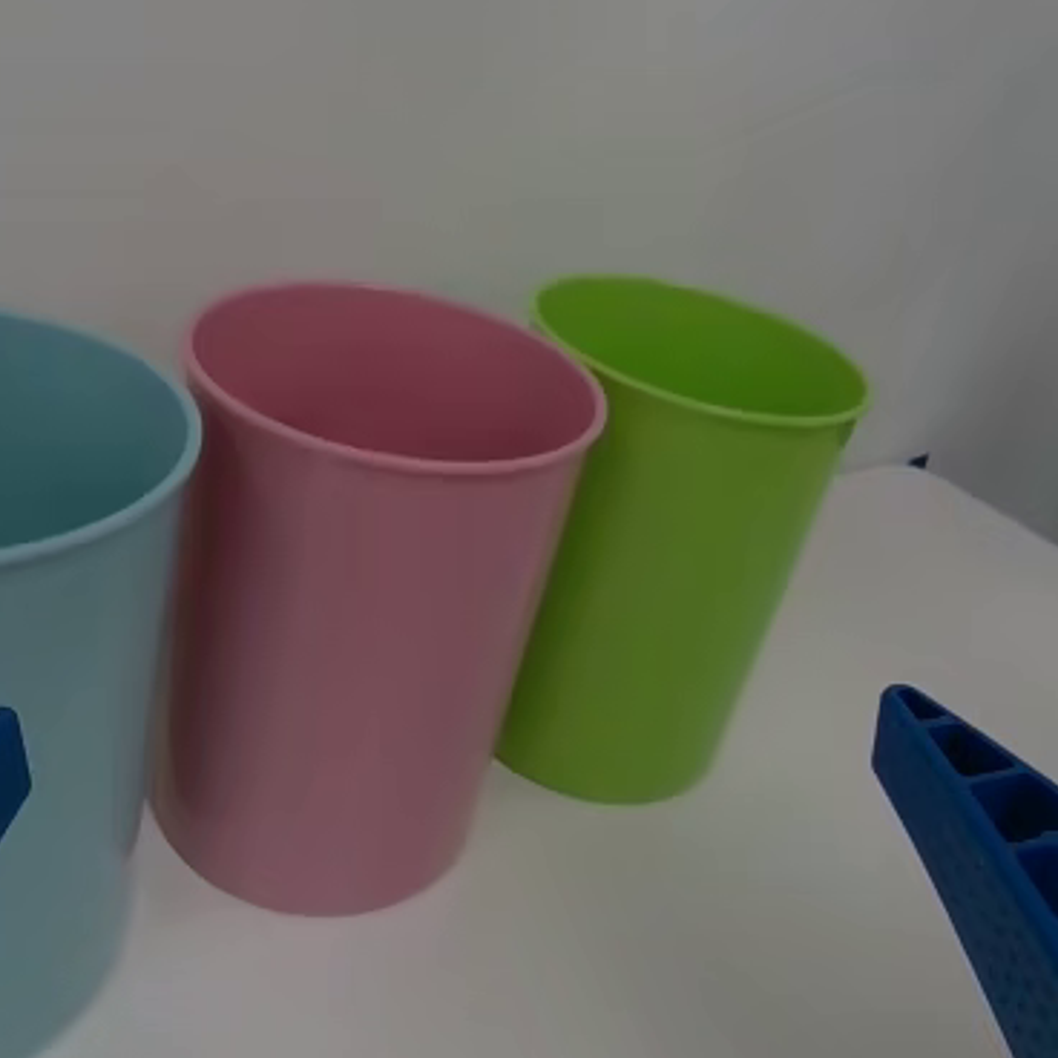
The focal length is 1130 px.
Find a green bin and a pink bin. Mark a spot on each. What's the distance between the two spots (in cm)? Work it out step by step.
Green bin: pixel (711, 458), depth ≈ 47.0 cm
Pink bin: pixel (372, 536), depth ≈ 37.9 cm
Difference across the image ≈ 13.5 cm
Depth difference = 47.0 - 37.9 = 9.1 cm
Distance = √(difference across the image² + depth difference²) = √(13.5² + 9.1²) = 16.3 cm
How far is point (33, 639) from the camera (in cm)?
30.2
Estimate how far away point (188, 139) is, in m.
0.52
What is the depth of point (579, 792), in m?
0.55
